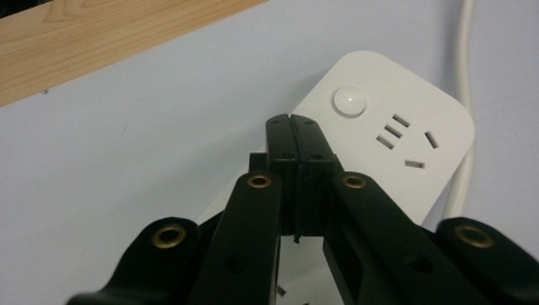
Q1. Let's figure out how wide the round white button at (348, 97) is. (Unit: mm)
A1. 15mm, roughly.

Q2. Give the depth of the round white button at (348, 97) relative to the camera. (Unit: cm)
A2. Looks like 12.4cm.

